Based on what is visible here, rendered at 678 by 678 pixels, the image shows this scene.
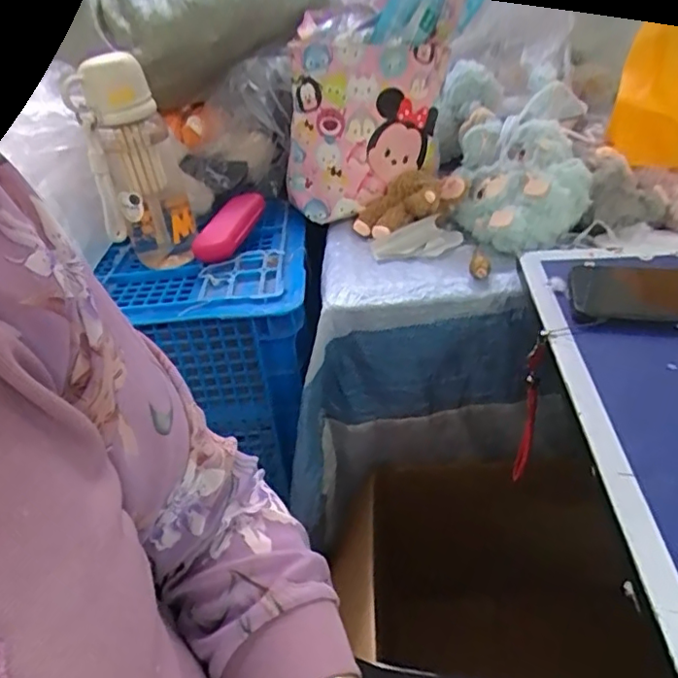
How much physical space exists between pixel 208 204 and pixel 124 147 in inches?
5.74

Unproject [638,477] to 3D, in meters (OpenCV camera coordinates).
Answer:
(0.185, 0.085, 0.364)

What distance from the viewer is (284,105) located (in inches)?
29.32

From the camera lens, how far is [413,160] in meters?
0.706

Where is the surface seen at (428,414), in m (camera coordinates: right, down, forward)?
(0.101, 0.085, 0.664)

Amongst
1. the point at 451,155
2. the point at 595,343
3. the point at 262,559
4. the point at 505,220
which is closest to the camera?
the point at 262,559

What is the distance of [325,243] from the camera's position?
703mm

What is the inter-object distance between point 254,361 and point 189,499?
1.060 ft

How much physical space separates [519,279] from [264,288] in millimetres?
263

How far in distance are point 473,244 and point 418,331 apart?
0.130 m

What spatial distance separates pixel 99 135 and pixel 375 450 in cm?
45.3

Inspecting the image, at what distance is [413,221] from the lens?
0.657 metres

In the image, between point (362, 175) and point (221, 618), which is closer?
point (221, 618)

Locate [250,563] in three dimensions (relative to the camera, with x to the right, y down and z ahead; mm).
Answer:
(-49, 125, 328)

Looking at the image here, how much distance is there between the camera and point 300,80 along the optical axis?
67.6cm

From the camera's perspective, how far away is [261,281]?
2.117ft

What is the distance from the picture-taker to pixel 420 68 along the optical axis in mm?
643

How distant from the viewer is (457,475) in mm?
721

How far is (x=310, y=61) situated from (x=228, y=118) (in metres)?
0.163

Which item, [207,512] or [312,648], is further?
[207,512]

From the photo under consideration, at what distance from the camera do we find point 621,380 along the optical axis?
433 mm

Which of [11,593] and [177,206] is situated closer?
[11,593]

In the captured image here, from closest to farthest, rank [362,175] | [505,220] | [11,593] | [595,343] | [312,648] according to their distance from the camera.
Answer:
1. [11,593]
2. [312,648]
3. [595,343]
4. [505,220]
5. [362,175]
